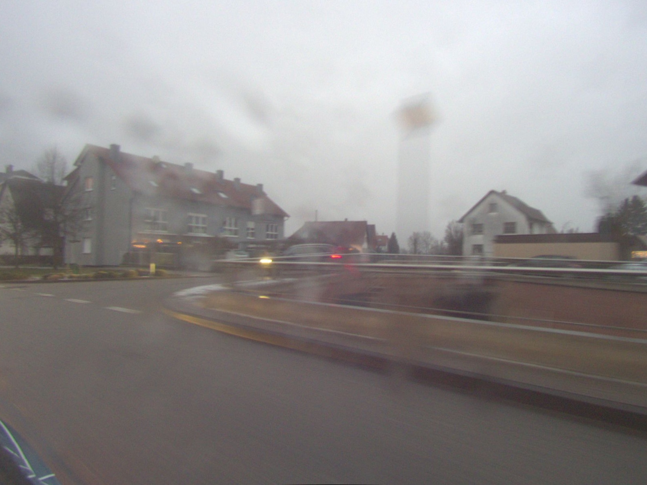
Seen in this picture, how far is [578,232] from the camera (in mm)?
22921

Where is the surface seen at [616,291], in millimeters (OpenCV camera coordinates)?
(2972, 483, 4021)

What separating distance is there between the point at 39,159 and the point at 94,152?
9028mm

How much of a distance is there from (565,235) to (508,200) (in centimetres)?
2961

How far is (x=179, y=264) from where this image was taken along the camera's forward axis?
29451 mm

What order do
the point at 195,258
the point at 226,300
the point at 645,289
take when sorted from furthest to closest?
the point at 195,258
the point at 226,300
the point at 645,289

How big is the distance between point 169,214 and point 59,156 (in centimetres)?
1053

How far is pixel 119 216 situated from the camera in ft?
119

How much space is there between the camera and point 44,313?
9.39 meters

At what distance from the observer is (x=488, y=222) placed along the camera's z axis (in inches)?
2098

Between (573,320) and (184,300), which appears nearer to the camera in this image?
(184,300)

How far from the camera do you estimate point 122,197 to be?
36.2 metres

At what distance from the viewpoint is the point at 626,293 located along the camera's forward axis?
3911 millimetres

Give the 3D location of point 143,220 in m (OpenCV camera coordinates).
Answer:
(-15.90, -1.85, 36.06)

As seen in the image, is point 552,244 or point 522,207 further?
point 522,207

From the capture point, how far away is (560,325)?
14.6 metres

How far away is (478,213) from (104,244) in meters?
44.4

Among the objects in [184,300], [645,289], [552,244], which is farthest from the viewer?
[552,244]

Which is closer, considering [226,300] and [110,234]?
[226,300]

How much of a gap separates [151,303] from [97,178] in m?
32.3

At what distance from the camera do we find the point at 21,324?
7.94 metres

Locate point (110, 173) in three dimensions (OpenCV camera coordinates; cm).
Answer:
(-1948, -615, 3735)

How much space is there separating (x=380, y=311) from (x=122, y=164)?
106 ft
